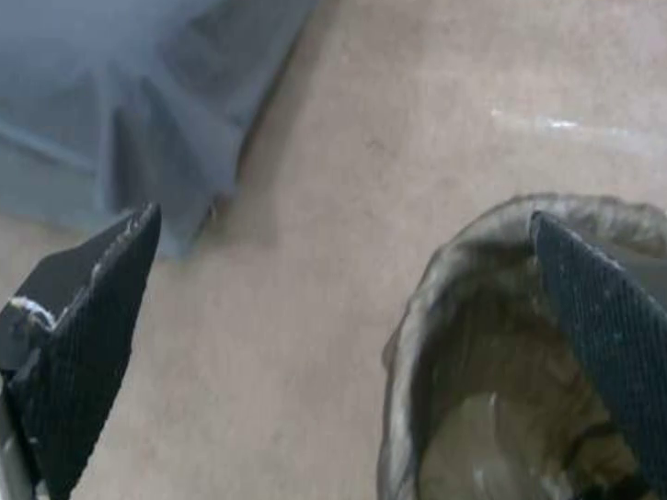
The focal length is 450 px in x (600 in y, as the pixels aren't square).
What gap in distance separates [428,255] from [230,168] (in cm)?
28.9

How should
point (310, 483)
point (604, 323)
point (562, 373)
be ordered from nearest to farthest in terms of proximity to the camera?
point (604, 323)
point (562, 373)
point (310, 483)

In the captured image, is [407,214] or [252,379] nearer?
[252,379]

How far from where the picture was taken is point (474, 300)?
32.8 centimetres

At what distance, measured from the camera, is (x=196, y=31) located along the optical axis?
49.4cm

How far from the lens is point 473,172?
0.72 meters

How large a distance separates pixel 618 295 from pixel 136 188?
48.2cm

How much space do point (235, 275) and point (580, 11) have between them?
815 mm

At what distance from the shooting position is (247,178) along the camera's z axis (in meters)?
0.74

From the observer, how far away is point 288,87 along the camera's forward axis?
0.87m

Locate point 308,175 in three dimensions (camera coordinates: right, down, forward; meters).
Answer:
(-0.040, -0.091, 0.738)

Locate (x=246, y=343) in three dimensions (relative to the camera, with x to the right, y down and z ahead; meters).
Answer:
(-0.113, 0.091, 0.582)

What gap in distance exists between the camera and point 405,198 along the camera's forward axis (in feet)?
2.30

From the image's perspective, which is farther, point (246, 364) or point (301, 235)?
point (301, 235)

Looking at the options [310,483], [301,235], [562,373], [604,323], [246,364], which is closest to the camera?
[604,323]

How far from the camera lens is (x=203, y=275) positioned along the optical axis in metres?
0.64

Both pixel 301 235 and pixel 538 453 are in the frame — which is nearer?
pixel 538 453

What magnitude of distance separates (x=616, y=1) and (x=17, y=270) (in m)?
1.19

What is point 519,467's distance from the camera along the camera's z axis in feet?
1.42

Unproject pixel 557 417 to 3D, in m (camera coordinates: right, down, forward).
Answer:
(0.192, 0.109, 0.413)

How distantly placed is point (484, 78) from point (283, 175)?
40.0 centimetres

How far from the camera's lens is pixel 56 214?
26.54 inches

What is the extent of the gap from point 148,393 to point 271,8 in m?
0.45
